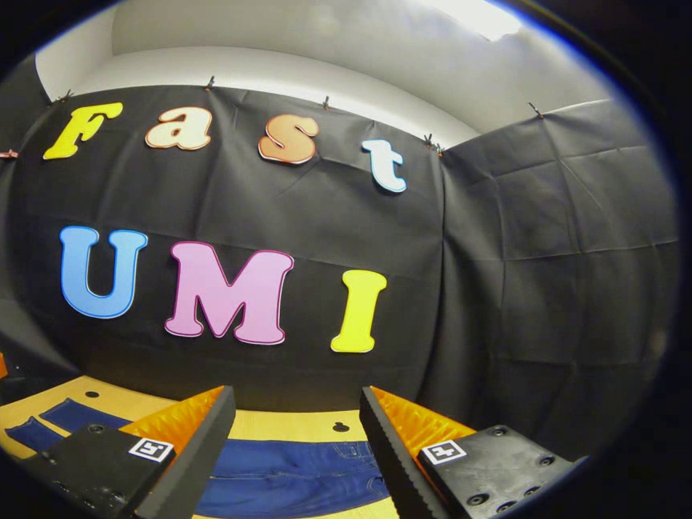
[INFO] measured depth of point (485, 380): 0.74 meters
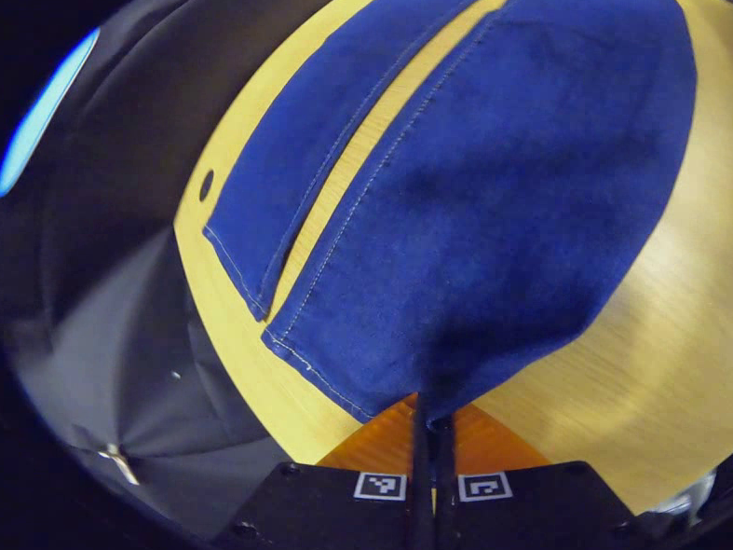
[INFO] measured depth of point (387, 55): 0.18 meters
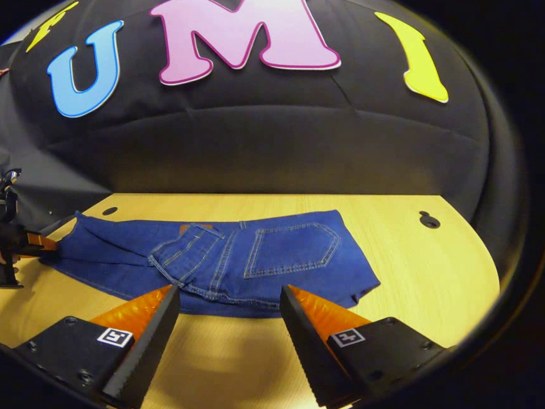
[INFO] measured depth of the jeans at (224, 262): 0.26 meters
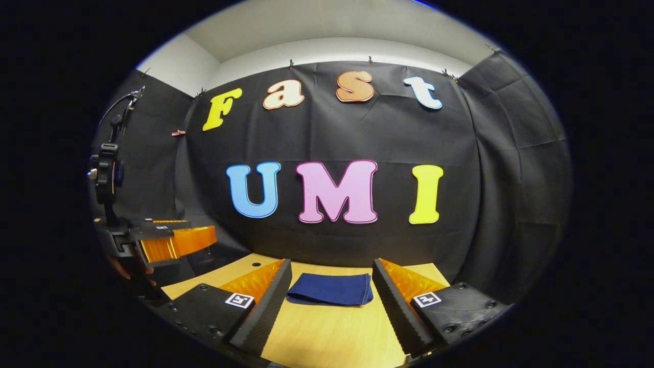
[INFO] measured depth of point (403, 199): 0.58 meters
